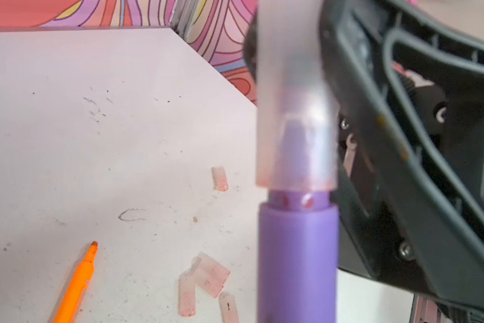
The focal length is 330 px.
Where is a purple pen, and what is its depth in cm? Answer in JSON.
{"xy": [298, 110], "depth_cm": 5.6}
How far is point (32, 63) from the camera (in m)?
0.46
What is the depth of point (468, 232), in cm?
7.2
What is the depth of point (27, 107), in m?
0.41
